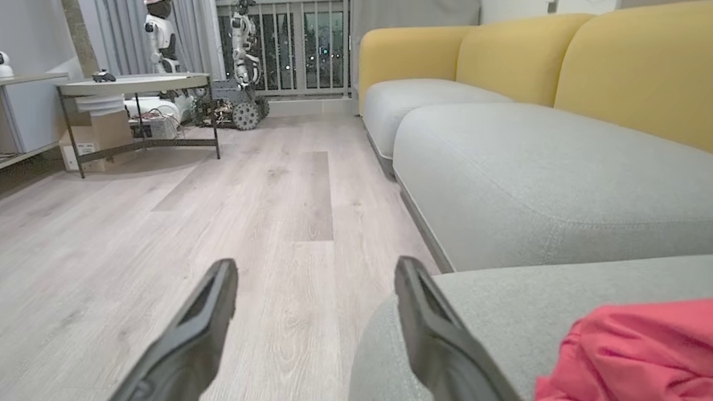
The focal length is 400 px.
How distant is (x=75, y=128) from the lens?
5.973 ft

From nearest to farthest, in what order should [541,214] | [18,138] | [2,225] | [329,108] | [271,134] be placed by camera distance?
[541,214], [2,225], [18,138], [271,134], [329,108]

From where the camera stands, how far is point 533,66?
1.66 meters

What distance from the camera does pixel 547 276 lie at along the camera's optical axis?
42.9cm

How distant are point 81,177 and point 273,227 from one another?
1260mm

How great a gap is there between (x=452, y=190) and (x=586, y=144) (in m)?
0.30

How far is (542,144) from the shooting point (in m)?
0.93

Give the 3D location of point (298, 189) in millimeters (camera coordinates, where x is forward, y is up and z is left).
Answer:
(1693, 47, 253)

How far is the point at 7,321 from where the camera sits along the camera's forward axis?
85.2 centimetres

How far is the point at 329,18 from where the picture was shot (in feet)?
11.47

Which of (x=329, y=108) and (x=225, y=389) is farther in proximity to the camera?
(x=329, y=108)

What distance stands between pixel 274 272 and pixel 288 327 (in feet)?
0.79

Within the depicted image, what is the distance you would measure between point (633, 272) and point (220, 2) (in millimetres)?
3669

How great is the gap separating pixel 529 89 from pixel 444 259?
105.0cm

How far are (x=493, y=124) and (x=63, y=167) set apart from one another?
222.0 centimetres

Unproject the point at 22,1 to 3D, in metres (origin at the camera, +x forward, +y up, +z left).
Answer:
(2.072, 1.162, 1.929)

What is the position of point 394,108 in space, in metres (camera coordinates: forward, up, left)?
(1.695, 0.382, -0.152)

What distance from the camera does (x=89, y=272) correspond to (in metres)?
1.06

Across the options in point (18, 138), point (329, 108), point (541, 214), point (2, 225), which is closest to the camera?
point (541, 214)

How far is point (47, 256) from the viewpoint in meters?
1.14

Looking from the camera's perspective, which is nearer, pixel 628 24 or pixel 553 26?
pixel 628 24

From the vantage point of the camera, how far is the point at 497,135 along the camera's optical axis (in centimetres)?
101.5

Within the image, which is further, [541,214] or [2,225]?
[2,225]
